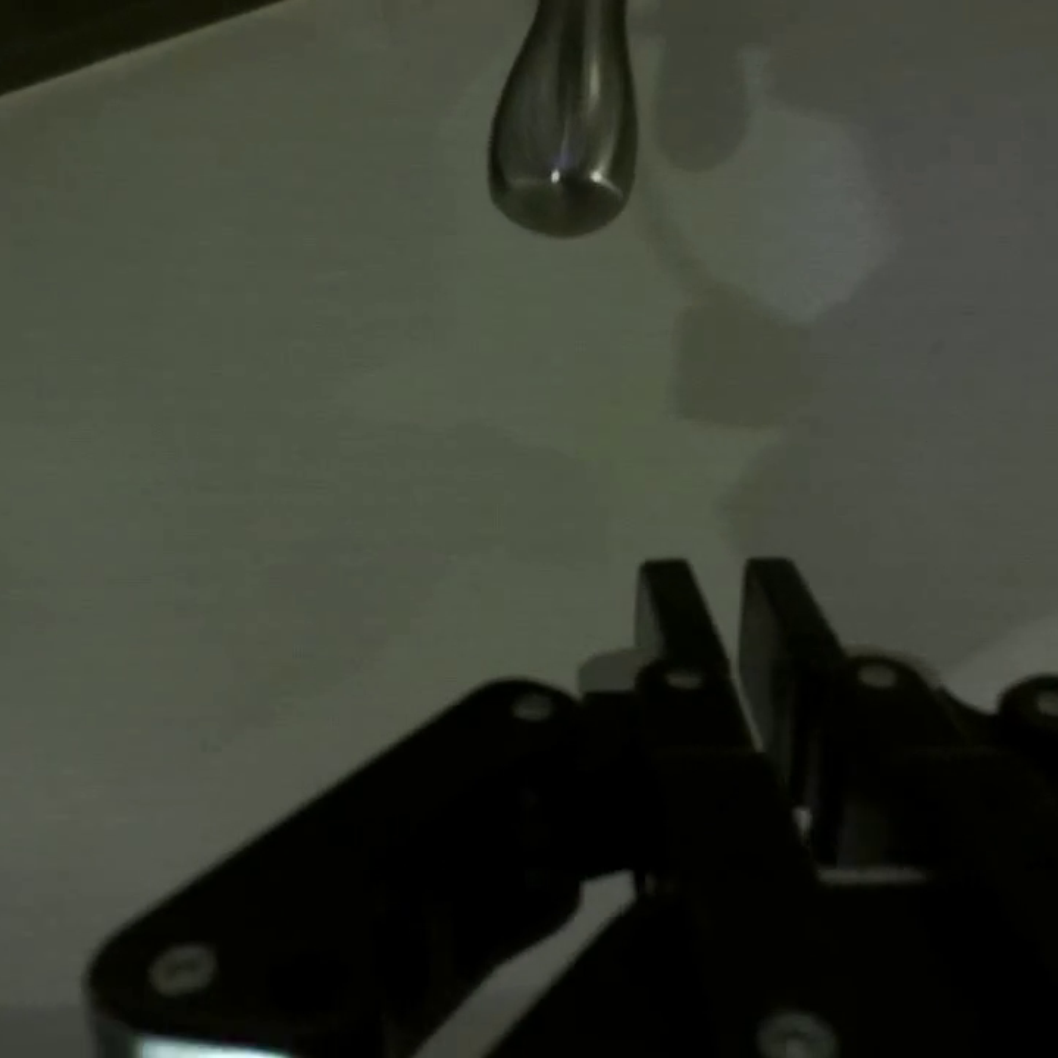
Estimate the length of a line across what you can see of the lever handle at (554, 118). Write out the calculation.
Physical size ≈ 2.4 cm
Edge pixels: (495, 118), (635, 118)
Apparent size = 635 - 495 = 140 px
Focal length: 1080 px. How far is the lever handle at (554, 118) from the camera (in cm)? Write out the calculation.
Depth = focal length × physical size / apparent size = 1080 × 2.4 / 140 = 18.5 cm
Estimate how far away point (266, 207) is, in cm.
35.8
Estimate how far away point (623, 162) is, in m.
0.183
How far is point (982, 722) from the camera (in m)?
0.128
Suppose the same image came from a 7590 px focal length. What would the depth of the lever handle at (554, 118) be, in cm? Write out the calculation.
Depth = focal length × physical size / apparent size = 7590 × 2.4 / 140 = 130.1 cm
